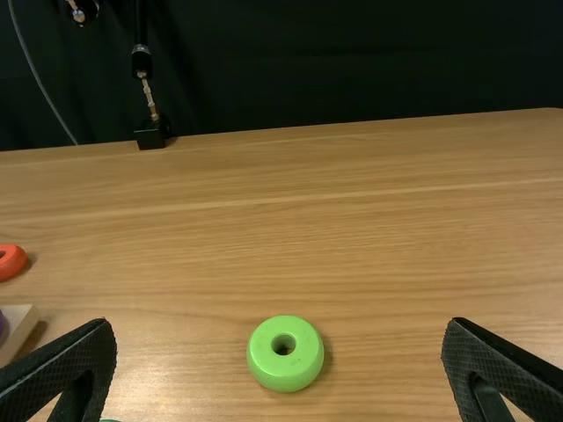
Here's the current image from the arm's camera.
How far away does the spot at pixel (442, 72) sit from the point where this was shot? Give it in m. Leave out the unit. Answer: 0.637
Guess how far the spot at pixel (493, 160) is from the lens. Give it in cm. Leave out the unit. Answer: 45.4
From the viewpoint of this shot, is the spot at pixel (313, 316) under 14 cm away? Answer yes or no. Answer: no
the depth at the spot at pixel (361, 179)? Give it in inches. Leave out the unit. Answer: 17.4
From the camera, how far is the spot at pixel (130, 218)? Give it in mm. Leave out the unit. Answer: 417
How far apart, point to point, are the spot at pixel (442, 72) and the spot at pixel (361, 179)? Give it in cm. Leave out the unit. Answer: 35.9
